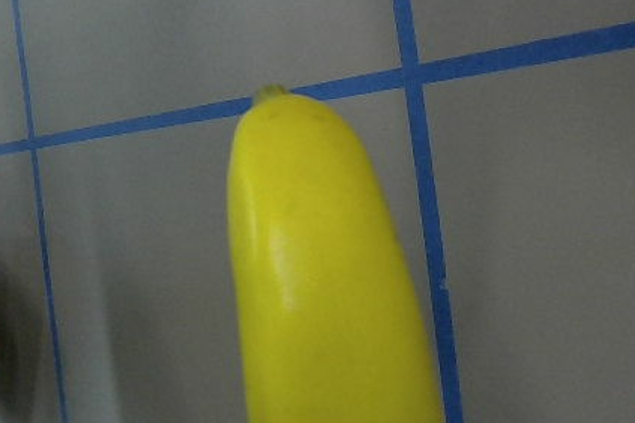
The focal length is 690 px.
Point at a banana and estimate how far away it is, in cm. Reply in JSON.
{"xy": [346, 413], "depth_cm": 12.7}
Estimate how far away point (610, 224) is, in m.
0.284
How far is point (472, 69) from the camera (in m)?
0.320
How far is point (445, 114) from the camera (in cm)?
33.2
